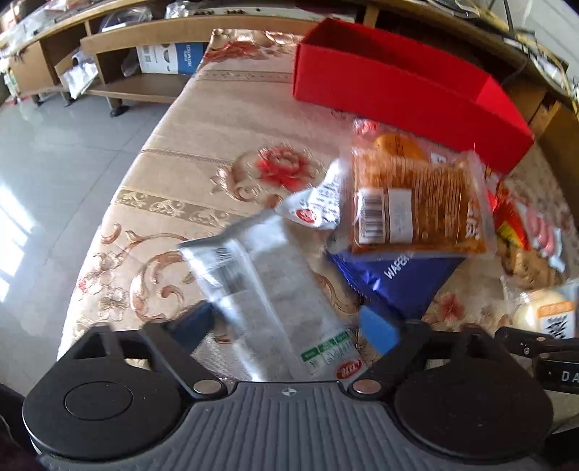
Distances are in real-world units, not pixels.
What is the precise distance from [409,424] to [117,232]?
208 mm

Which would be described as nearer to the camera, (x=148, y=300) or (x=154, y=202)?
(x=148, y=300)

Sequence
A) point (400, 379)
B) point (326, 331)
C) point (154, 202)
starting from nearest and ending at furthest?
1. point (400, 379)
2. point (326, 331)
3. point (154, 202)

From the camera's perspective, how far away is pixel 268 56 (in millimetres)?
334

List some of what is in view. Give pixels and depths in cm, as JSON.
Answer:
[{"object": "table", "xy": [202, 118], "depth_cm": 24.3}]

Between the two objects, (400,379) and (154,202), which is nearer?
(400,379)

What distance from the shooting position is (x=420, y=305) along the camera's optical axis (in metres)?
0.157

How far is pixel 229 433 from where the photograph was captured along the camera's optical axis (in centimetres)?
4.5

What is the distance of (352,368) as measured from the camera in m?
0.138

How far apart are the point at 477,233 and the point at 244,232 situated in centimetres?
17.5

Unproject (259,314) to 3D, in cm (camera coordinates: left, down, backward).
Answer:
(1.5, 3.6, -13.8)

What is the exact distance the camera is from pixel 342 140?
241 mm

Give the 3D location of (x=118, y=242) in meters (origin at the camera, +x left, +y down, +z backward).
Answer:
(0.125, -0.001, -0.171)

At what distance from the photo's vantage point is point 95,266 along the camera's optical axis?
0.160 metres

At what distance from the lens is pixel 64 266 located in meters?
0.434

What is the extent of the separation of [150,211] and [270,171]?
100mm

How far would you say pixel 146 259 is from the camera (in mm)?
167

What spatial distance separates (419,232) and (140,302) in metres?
0.191
